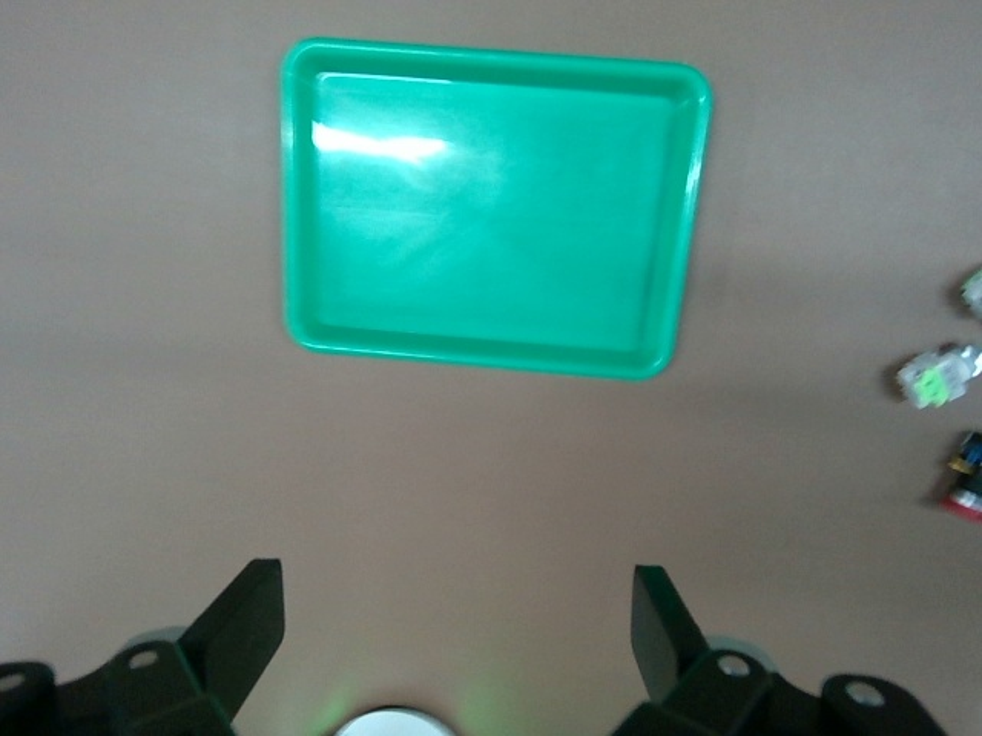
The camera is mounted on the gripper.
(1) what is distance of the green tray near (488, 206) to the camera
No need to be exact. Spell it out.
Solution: twenty inches
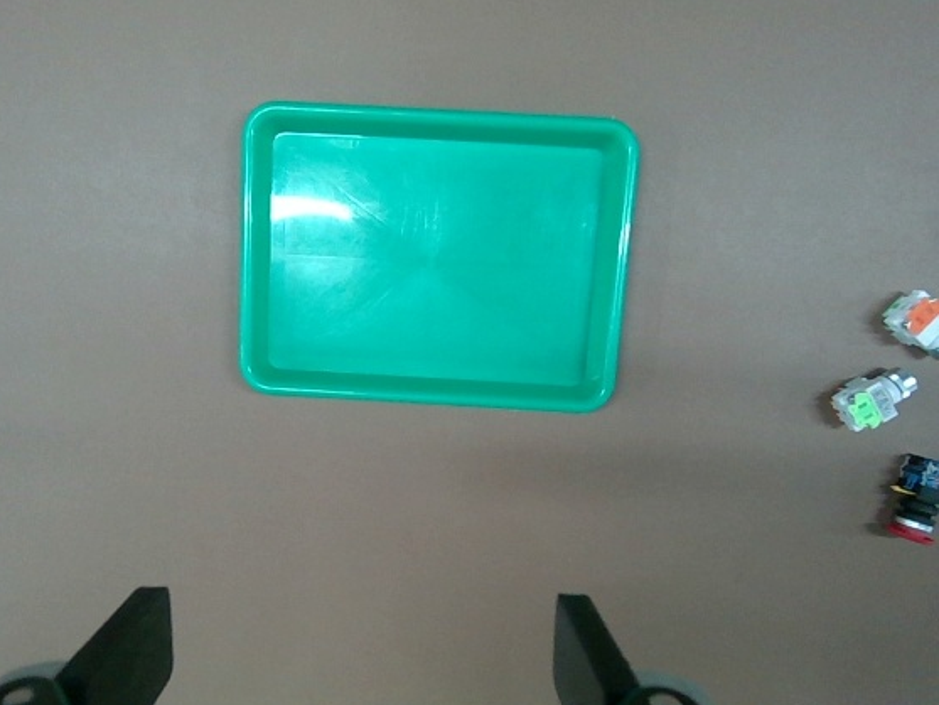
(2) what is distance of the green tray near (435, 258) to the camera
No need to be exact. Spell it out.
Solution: twenty-three inches
